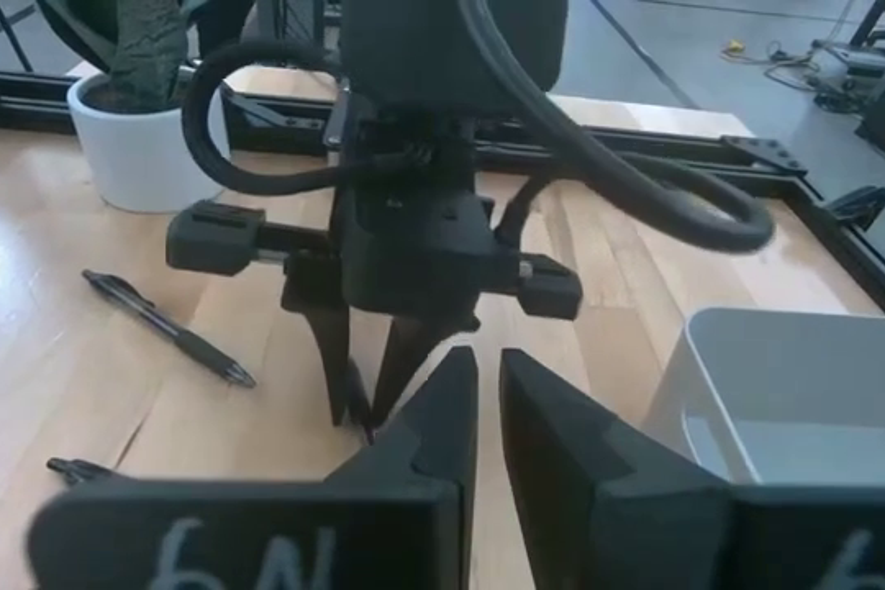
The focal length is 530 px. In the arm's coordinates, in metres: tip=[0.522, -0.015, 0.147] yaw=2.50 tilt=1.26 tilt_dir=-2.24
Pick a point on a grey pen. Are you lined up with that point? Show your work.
Grey pen: at (112, 287)
Where the gripper would land, going straight down: below the image
Offset right in the image: about -0.189 m
Offset up in the image: about 0.177 m
Image right, in the arm's axes = (cos(yaw), sin(yaw)) = (cos(2.50), sin(2.50)) = (-0.801, 0.598)
Image up, in the arm's axes = (-sin(yaw), cos(yaw)) = (-0.598, -0.801)
Move = offset right * image right + offset up * image up = -0.189 * (-0.801, 0.598) + 0.177 * (-0.598, -0.801) = (0.046, -0.255) m
Target = tip + move = (0.522, -0.015) + (0.046, -0.255) = (0.568, -0.270) m
Length of the move = sqrt(0.046^2 + (-0.255)^2) = 0.259 m
Lined up (within 0.02 m)? 0.259 >= 0.02, so no
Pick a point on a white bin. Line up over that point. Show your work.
White bin: at (805, 395)
Where the gripper would land, going straight down: below the image
Offset right in the image: about 0.212 m
Offset up in the image: about 0.117 m
Image right, in the arm's axes = (cos(yaw), sin(yaw)) = (cos(2.50), sin(2.50)) = (-0.801, 0.598)
Image up, in the arm's axes = (-sin(yaw), cos(yaw)) = (-0.598, -0.801)
Move = offset right * image right + offset up * image up = 0.212 * (-0.801, 0.598) + 0.117 * (-0.598, -0.801) = (-0.240, 0.033) m
Target = tip + move = (0.522, -0.015) + (-0.240, 0.033) = (0.282, 0.018) m
Length of the move = sqrt((-0.240)^2 + 0.033^2) = 0.242 m
Lined up to begin with (within 0.02 m)? 0.242 >= 0.02, so no
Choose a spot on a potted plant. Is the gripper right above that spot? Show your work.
Potted plant: at (127, 33)
Where the gripper would land, going straight down: below the image
Offset right in the image: about -0.189 m
Offset up in the image: about 0.261 m
Image right, in the arm's axes = (cos(yaw), sin(yaw)) = (cos(2.50), sin(2.50)) = (-0.801, 0.598)
Image up, in the arm's axes = (-sin(yaw), cos(yaw)) = (-0.598, -0.801)
Move = offset right * image right + offset up * image up = -0.189 * (-0.801, 0.598) + 0.261 * (-0.598, -0.801) = (-0.005, -0.322) m
Target = tip + move = (0.522, -0.015) + (-0.005, -0.322) = (0.517, -0.337) m
Length of the move = sqrt((-0.005)^2 + (-0.322)^2) = 0.322 m
Lined up (within 0.02 m)? 0.322 >= 0.02, so no
